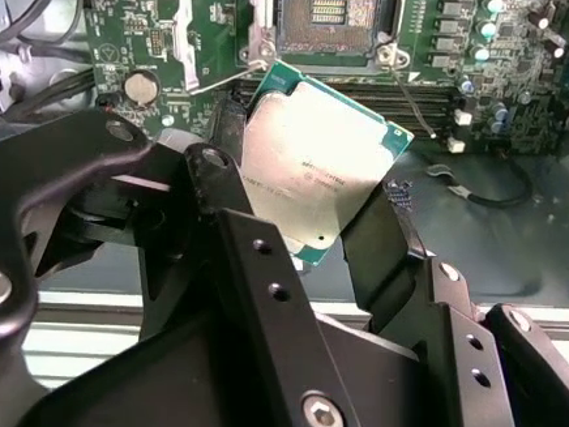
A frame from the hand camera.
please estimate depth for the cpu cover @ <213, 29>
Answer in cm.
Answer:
About 30.0 cm
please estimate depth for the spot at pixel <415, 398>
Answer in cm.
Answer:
About 8.3 cm
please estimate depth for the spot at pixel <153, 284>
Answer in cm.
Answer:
About 10.8 cm
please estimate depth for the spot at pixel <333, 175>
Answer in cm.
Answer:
About 14.8 cm
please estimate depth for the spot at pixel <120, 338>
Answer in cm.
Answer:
About 23.7 cm
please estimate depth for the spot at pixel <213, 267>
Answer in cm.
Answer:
About 8.7 cm
